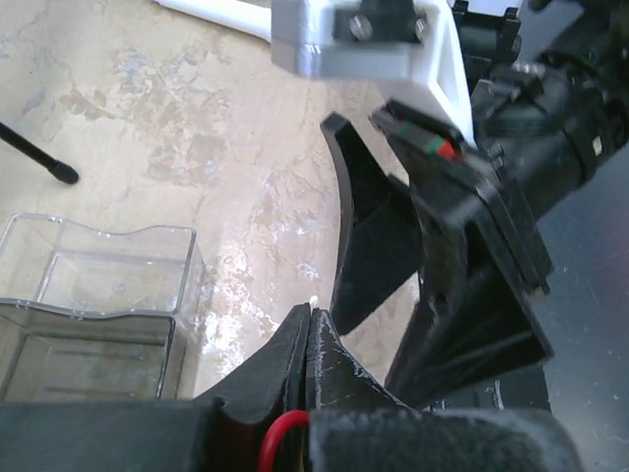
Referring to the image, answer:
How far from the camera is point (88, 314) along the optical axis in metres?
0.371

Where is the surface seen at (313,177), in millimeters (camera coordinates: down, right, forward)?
(-66, -1, 492)

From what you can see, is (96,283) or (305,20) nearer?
(305,20)

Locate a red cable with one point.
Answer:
(270,453)

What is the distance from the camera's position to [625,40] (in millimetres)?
151

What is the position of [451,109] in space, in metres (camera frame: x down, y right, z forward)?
(-0.042, 0.046, 0.143)

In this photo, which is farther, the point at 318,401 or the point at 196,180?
the point at 196,180

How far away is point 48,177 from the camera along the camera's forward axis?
0.477 metres

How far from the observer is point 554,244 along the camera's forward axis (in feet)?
1.493

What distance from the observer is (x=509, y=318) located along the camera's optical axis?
0.167 metres

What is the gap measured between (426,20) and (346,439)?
0.134 meters

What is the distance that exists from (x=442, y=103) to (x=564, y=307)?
1.221 feet

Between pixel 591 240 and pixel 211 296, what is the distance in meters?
0.412

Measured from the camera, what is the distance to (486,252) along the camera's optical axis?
139mm

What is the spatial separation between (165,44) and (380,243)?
486mm

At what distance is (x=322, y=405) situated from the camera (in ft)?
0.236

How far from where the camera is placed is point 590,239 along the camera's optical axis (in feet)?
1.508

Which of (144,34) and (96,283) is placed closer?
(96,283)
